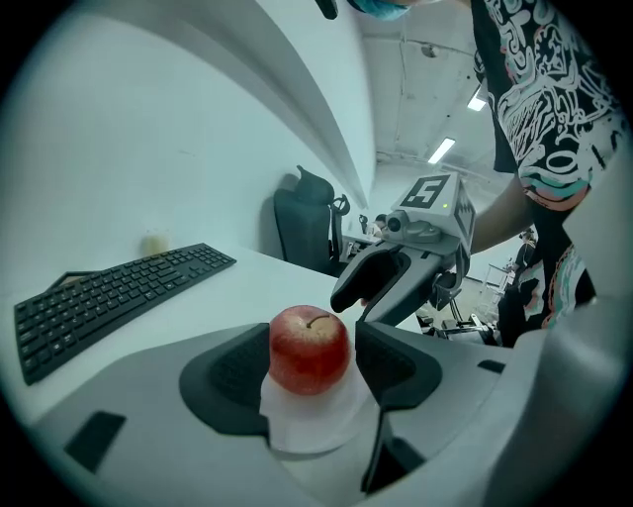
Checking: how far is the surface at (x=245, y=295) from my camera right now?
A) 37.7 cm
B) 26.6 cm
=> B) 26.6 cm
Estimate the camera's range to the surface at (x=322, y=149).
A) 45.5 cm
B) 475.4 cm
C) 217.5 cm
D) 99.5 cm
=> D) 99.5 cm
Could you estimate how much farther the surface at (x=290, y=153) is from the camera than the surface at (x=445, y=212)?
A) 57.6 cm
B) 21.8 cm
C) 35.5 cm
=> A) 57.6 cm
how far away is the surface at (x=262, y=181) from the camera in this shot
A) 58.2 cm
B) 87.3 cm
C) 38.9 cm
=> A) 58.2 cm
